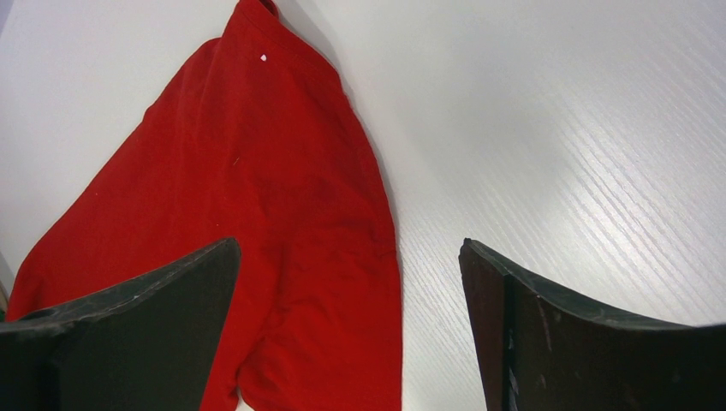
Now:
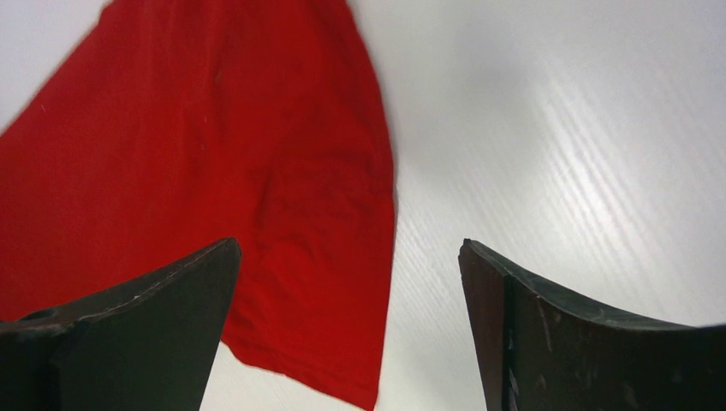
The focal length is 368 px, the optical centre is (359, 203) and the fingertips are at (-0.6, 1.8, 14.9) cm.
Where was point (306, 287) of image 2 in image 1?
[324, 347]
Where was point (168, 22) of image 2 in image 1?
[196, 119]
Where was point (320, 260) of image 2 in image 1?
[335, 321]
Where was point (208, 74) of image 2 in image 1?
[229, 160]
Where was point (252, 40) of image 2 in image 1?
[265, 130]
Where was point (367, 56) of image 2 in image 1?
[364, 135]
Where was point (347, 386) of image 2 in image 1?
out of view
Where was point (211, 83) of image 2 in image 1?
[231, 168]
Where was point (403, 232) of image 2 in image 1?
[410, 292]
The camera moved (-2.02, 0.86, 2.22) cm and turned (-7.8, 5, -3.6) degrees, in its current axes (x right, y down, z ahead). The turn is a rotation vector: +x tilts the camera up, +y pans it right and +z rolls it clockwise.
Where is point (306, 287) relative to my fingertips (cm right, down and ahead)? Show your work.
In image 1: (324, 347)
Lens distortion: small
Without the rotation = (324, 347) rotated by (7.8, -5, 3.6) degrees = (286, 290)
Shift in x = 286 - 306 = -20 px
Pixels from centre = 286 - 359 = -73 px
Depth = (focal length × move right - pixels from centre × move ahead) / shift = (368 × (-2.02) - (-73) × 2.22) / (-20) = (-743.36 - (-162.06)) / (-20) = -581.3 / (-20) = 29.1 cm
Right of the camera = (x - centre x) × depth / focal length = (306 - 359) × 29.1 / 368 = -4.2 cm
Down from the camera = (y - centre y) × depth / focal length = (287 - 203) × 29.1 / 368 = 6.6 cm
Offset = (right, down, depth) - fingertips = (-4.2, 6.6, 29.1) - (-0.6, 1.8, 14.9) = (-3.6, 4.8, 14.2) cm
Is that point where the fingertips would close? no
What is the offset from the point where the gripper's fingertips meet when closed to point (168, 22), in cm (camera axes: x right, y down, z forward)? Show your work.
In image 1: (196, 119)
Lens distortion: small
Without the rotation = (196, 119) rotated by (7.8, -5, 3.6) degrees = (155, 47)
Shift in y = 47 - 22 = 25 px
Pixels from centre = 47 - 203 = -156 px
Depth = (focal length × move down - pixels from centre × move ahead) / shift = (368 × 0.86 - (-156) × 2.22) / 25 = (316.48 - (-346.32)) / 25 = 662.8 / 25 = 26.5 cm
Right of the camera ≈ -13.9 cm
Down from the camera ≈ -13.2 cm
Offset = (right, down, depth) - fingertips = (-13.9, -13.2, 26.5) - (-0.6, 1.8, 14.9) = (-13.3, -15.0, 11.6) cm
Is that point where the fingertips would close? no
